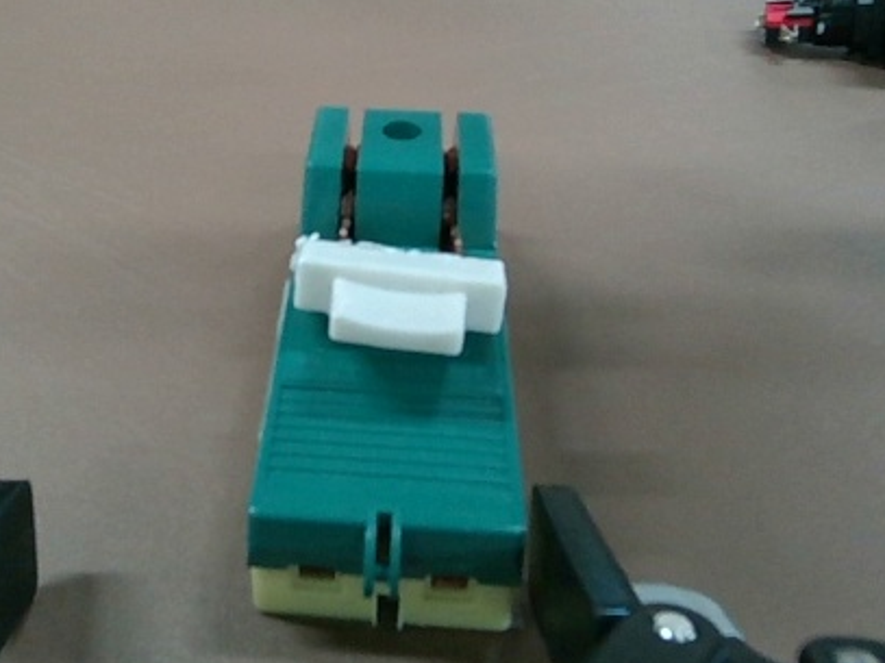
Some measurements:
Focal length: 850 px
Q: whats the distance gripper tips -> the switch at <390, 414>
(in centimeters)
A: Approximately 4.1 centimeters
